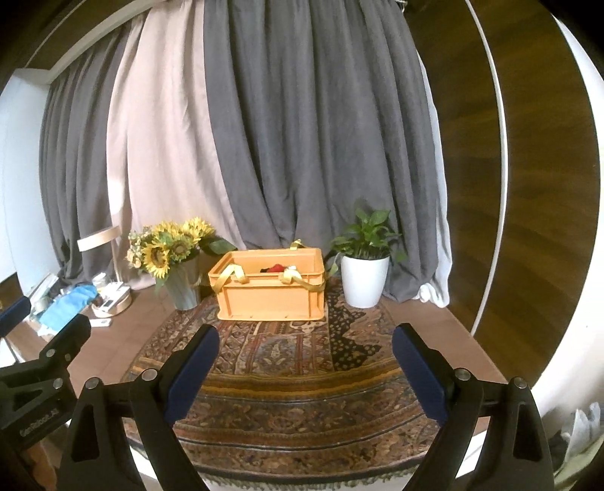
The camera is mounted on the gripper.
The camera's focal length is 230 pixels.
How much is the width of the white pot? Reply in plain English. About 12 cm.
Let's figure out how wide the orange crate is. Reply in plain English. My estimate is 28 cm.
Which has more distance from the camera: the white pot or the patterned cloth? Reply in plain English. The farther one is the white pot.
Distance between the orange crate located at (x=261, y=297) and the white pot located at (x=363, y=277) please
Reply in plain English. Somewhere around 27 cm.
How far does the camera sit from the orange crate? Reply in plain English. Its depth is about 58 cm.
